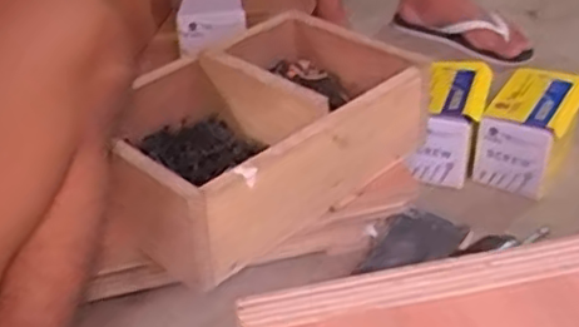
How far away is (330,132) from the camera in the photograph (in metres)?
0.760

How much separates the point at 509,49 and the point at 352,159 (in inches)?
23.06

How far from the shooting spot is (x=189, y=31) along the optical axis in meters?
0.990

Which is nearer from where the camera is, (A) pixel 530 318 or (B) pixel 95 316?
(A) pixel 530 318

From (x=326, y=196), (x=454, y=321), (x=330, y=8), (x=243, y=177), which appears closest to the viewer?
(x=454, y=321)

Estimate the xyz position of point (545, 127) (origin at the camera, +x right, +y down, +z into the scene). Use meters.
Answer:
(0.300, -0.043, 0.904)

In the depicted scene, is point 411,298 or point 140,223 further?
point 140,223

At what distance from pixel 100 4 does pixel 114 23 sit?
0.019 meters

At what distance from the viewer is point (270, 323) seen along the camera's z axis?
30.5 cm

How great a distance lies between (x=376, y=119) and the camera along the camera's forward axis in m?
0.799

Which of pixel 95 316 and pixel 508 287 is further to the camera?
pixel 95 316

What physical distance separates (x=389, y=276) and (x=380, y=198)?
53.1 centimetres

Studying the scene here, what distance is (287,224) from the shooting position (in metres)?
0.733

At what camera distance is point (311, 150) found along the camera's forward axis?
747 mm

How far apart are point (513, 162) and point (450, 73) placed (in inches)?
5.75

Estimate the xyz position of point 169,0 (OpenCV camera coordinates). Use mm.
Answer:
(-177, -241, 1133)

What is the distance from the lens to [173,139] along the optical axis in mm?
819

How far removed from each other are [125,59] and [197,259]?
0.871 ft

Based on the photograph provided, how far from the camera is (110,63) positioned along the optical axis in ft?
1.488

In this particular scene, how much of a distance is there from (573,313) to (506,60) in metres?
1.003

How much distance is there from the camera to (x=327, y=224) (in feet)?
2.666

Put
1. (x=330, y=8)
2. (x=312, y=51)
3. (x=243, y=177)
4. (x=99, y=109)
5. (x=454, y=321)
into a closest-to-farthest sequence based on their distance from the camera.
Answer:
(x=454, y=321)
(x=99, y=109)
(x=243, y=177)
(x=312, y=51)
(x=330, y=8)

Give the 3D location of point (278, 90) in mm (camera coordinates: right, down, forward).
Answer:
(-11, -74, 783)
